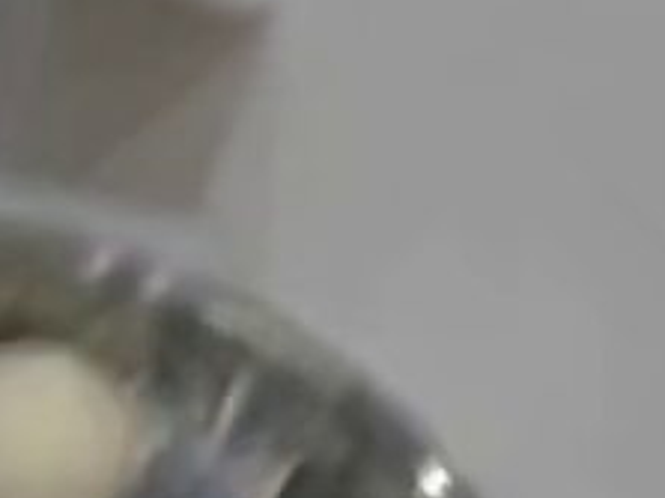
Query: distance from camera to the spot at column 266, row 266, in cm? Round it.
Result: The depth is 88 cm.
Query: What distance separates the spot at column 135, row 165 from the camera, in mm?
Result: 1095 mm, roughly.
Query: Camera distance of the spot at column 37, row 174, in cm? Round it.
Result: I'd estimate 127 cm.
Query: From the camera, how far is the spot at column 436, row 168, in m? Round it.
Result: Maybe 0.74 m.
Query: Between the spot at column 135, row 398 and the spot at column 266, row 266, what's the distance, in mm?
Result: I get 453 mm.
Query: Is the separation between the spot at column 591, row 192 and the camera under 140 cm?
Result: Yes
